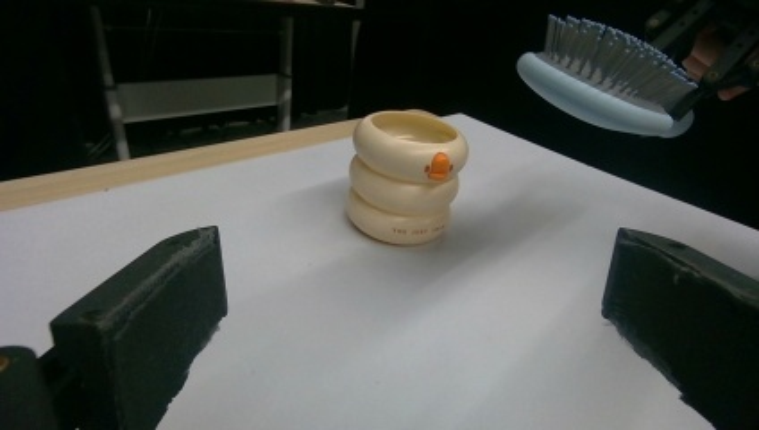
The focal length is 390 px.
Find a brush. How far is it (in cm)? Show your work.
Pixel: (598, 74)
Edges: (591, 122), (629, 37)
Apparent span = sqrt((629 - 591)^2 + (122 - 37)^2) = 93 px
Physical span ≈ 5.0 cm
Depth = focal length * physical span / apparent span = 390 * 5.0 / 93 = 21.0 cm
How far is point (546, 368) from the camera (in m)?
0.268
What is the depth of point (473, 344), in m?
0.274
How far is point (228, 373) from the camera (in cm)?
22.6
